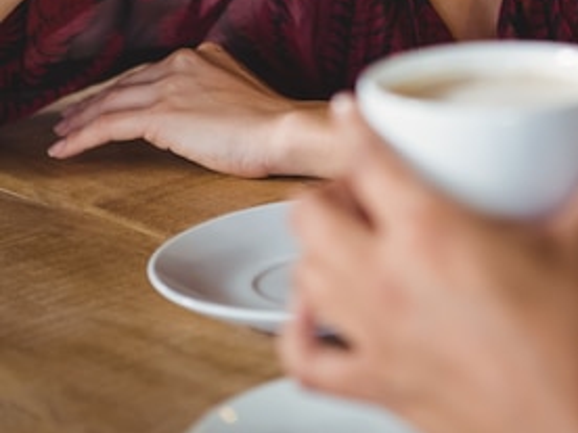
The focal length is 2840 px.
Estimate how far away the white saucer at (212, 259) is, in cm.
100.3
